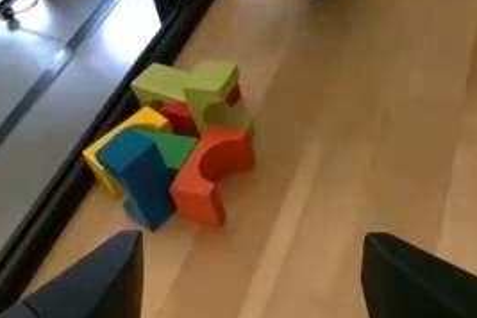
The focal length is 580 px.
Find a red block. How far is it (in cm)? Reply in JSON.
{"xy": [222, 158], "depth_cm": 39.1}
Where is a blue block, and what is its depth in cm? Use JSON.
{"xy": [131, 158], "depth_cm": 35.4}
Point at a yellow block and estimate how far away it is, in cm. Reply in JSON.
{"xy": [154, 118], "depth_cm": 42.3}
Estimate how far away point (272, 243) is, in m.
0.35
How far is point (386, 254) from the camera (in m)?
0.09
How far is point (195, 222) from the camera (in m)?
0.38
